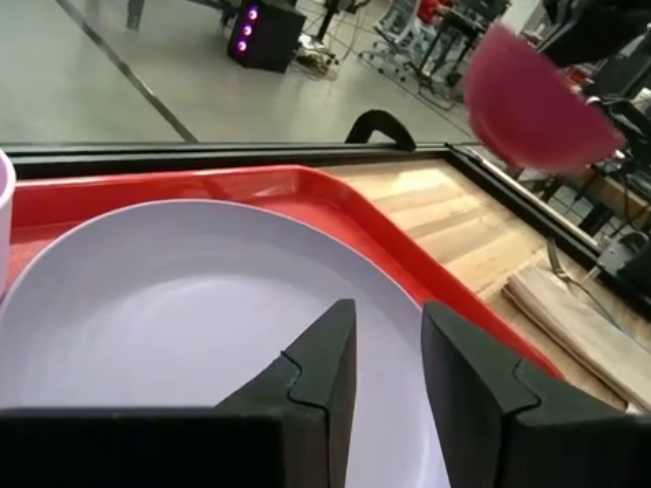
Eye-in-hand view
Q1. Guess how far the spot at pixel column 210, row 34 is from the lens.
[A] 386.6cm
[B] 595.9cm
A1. [A]

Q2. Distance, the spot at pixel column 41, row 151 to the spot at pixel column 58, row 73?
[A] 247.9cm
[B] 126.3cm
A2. [A]

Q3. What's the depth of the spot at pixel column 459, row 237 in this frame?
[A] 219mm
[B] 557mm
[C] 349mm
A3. [B]

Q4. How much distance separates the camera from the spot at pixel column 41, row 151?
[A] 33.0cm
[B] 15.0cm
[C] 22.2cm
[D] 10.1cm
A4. [A]

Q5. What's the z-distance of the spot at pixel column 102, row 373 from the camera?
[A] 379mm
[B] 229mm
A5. [B]

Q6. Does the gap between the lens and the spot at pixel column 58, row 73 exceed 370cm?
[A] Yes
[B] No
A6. [B]

